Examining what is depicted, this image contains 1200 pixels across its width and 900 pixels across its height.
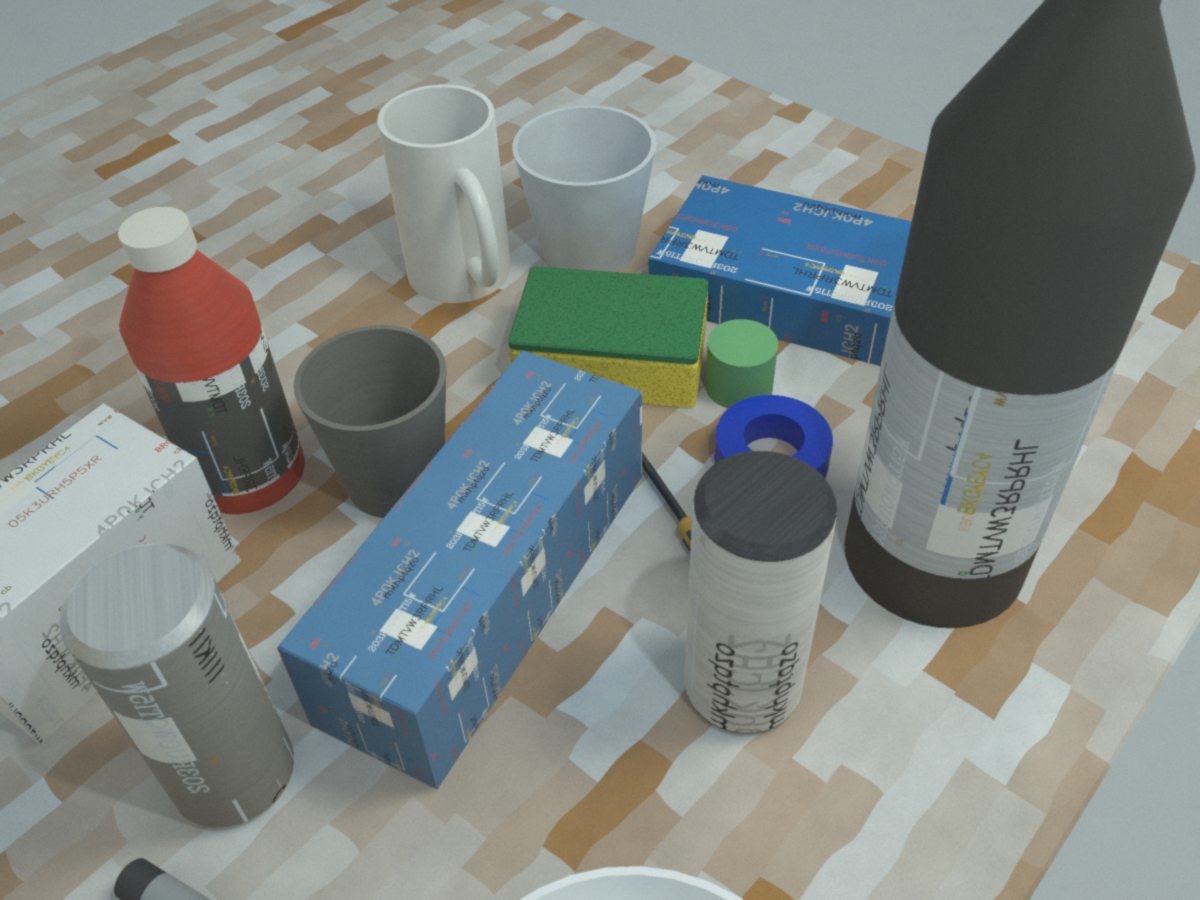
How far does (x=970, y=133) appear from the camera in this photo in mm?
380

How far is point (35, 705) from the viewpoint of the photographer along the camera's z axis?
496 mm

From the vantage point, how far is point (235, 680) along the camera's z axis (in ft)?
1.397

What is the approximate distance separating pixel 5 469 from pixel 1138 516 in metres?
0.601

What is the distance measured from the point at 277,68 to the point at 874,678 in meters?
0.681

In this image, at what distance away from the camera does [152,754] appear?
1.414 feet

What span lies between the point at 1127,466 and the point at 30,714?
54.8 cm

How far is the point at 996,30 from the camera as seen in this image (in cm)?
251.2

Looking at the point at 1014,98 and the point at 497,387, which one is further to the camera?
the point at 497,387

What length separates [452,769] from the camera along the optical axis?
496mm

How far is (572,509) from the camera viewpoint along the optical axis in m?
0.524

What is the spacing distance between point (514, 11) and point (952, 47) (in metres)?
1.795

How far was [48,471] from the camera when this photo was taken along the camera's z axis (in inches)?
20.20

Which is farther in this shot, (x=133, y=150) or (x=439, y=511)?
(x=133, y=150)

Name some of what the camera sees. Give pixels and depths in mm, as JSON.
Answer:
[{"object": "box", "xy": [467, 567], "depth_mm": 488}]

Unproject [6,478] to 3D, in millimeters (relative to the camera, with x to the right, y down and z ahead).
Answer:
(-266, 13, 511)

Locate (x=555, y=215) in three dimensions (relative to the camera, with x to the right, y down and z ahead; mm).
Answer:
(-26, -140, 678)

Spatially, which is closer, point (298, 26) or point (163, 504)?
point (163, 504)
